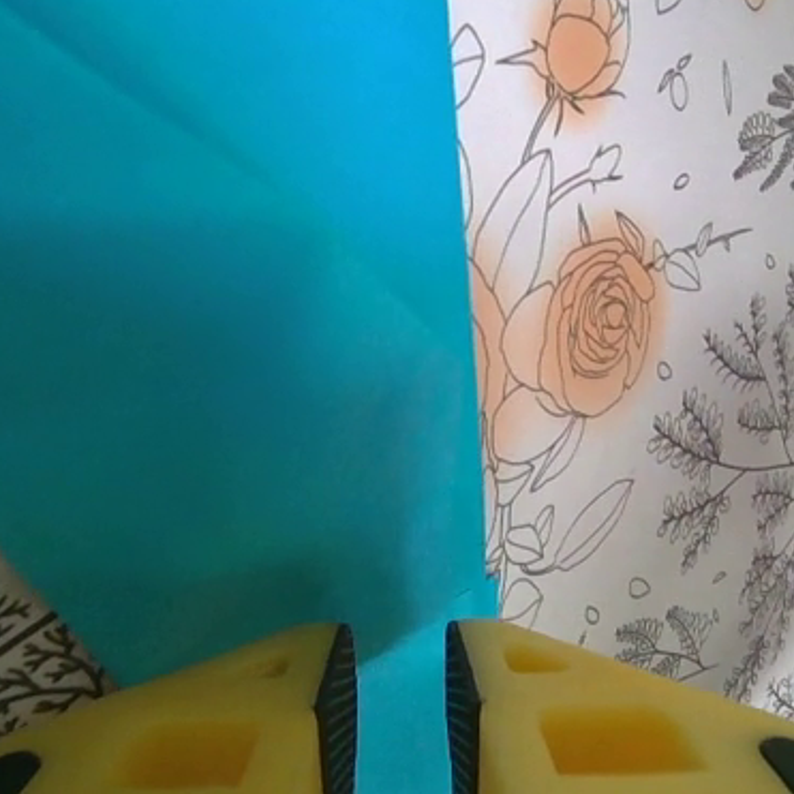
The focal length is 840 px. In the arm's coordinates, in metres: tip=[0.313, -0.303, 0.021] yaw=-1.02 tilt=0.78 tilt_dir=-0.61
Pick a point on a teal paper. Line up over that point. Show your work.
Teal paper: pixel (71, 118)
Going straight down, the gripper lands at: (370, 639)
Offset right in the picture ≈ -0.031 m
Offset up in the picture ≈ 0.057 m
Picture right, in the arm's axes = (cos(yaw), sin(yaw)) = (cos(-1.02), sin(-1.02)) = (0.523, -0.852)
Picture up, in the arm's axes = (-sin(yaw), cos(yaw)) = (0.852, 0.523)
Move = offset right * picture right + offset up * picture up = -0.031 * (0.523, -0.852) + 0.057 * (0.852, 0.523) = (0.032, 0.056) m
Target = tip + move = (0.313, -0.303) + (0.032, 0.056) = (0.345, -0.247) m
Length of the move = sqrt(0.032^2 + 0.056^2) = 0.064 m
Already lined up (within 0.02 m)? 0.064 >= 0.02, so no
